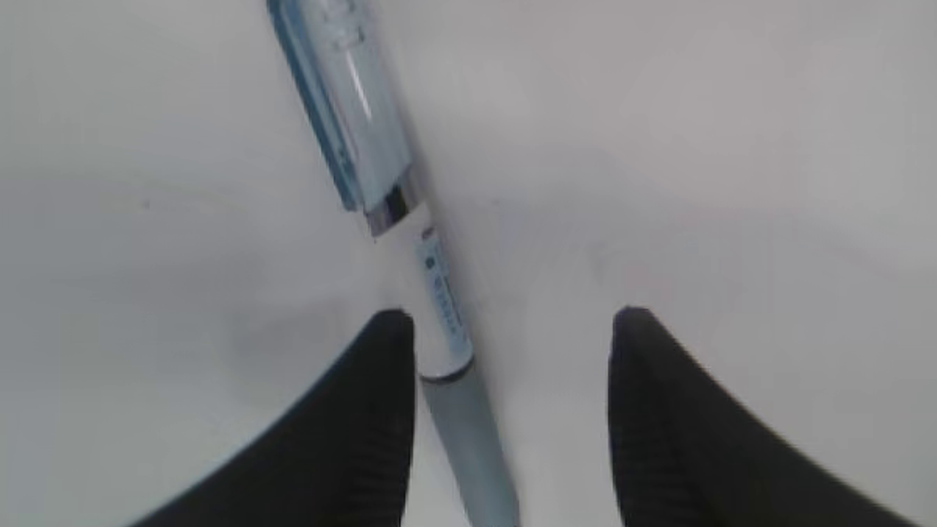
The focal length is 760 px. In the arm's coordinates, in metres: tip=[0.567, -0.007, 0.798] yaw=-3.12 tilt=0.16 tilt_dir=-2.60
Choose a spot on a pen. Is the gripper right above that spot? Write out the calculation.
Pen: at (317, 5)
Where the gripper would land: (488, 273)
Offset right in the image ≈ -0.030 m
Offset up in the image ≈ 0.054 m
Image right, in the arm's axes = (cos(yaw), sin(yaw)) = (cos(-3.12), sin(-3.12)) = (-1.000, -0.022)
Image up, in the arm's axes = (-sin(yaw), cos(yaw)) = (0.022, -1.000)
Move = offset right × image right + offset up × image up = -0.030 × (-1.000, -0.022) + 0.054 × (0.022, -1.000) = (0.031, -0.053) m
Target = tip + move = (0.567, -0.007) + (0.031, -0.053) = (0.598, -0.060) m
Length of the move = √(0.031² + (-0.053)²) = 0.061 m
Lined up (within 0.02 m)? 0.061 ≥ 0.02, so no
